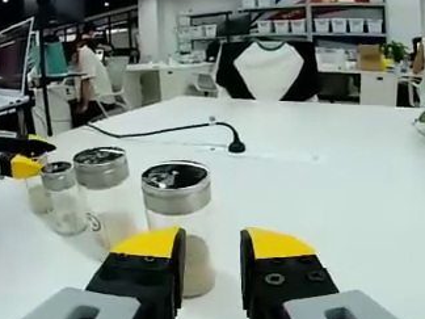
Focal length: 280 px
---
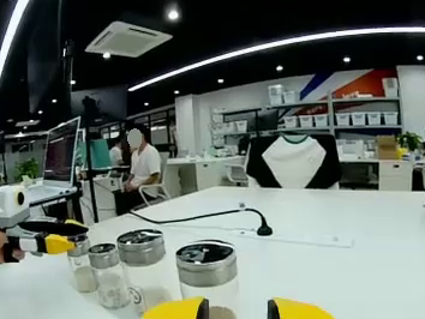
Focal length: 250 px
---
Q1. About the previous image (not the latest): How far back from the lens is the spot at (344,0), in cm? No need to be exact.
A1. 388 cm

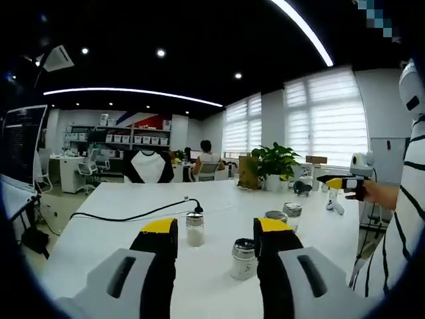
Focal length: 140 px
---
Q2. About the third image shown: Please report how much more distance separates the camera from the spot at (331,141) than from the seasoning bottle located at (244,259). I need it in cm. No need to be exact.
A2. 155 cm

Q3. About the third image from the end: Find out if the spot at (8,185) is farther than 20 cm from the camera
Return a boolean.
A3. true

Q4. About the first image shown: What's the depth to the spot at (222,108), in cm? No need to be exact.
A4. 102 cm

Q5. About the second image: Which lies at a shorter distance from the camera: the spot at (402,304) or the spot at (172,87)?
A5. the spot at (402,304)

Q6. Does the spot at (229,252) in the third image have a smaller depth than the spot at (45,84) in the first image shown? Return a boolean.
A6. true

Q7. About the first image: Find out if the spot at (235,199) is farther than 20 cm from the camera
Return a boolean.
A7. true

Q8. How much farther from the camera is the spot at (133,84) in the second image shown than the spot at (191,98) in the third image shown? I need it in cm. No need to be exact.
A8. 156 cm

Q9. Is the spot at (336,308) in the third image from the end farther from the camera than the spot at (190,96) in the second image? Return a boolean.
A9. false

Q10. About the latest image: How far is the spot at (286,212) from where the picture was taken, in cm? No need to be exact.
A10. 31 cm

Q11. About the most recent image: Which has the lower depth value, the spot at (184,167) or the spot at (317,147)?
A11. the spot at (317,147)

